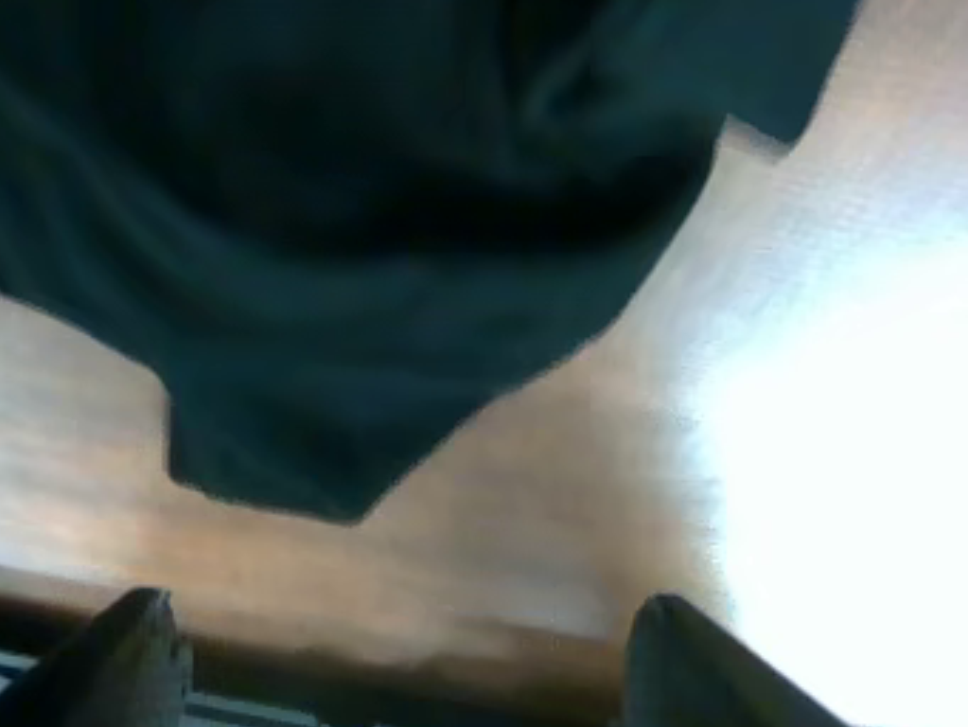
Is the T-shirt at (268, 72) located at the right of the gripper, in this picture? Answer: no
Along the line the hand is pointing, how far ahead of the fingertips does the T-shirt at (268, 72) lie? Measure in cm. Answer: 18.4 cm
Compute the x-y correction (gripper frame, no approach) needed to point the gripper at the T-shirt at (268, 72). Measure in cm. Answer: left: 3.8 cm, up: 2.3 cm
